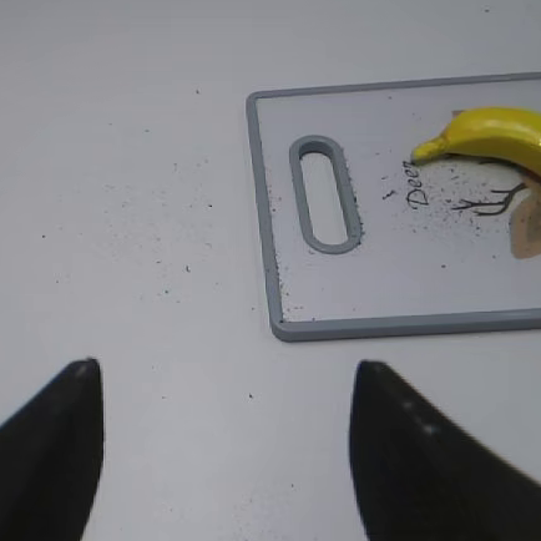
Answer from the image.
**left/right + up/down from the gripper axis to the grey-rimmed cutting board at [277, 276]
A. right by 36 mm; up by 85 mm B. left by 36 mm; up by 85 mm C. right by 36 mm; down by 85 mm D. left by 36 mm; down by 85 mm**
C. right by 36 mm; down by 85 mm

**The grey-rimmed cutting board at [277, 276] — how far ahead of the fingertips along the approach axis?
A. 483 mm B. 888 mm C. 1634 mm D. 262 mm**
D. 262 mm

